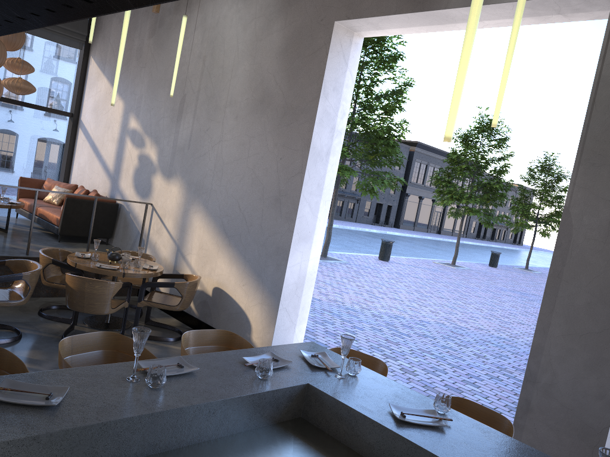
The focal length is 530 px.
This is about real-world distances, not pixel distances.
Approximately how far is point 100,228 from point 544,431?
6.84 m

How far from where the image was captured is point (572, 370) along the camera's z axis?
12.0 ft

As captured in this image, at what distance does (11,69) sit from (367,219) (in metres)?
37.7

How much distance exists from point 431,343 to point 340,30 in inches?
210

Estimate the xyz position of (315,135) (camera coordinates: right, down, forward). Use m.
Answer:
(0.11, -0.99, 5.64)

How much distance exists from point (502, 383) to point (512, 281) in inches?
583

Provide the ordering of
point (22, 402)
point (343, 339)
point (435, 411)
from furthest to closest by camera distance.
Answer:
point (343, 339) > point (435, 411) > point (22, 402)

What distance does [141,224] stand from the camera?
26.1 feet

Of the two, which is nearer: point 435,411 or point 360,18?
point 435,411

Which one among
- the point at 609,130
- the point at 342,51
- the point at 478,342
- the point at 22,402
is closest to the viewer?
the point at 22,402

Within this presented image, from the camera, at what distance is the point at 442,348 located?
8497 mm

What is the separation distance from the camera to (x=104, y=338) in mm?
3007

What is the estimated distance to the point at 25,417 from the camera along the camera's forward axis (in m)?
1.84

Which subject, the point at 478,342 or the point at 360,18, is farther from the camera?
the point at 478,342

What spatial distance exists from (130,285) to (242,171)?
1.84 metres

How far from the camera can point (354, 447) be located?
96.1 inches

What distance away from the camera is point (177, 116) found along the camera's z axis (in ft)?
24.6

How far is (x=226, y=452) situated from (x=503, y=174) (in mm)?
20754

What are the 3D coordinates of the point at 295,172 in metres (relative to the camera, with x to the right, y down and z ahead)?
(-0.10, -0.60, 5.73)

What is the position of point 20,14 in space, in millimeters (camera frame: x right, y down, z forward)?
(-573, -431, 1064)

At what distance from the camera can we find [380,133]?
14.6m

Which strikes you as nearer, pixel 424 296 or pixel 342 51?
pixel 342 51

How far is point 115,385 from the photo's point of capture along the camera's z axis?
7.28ft
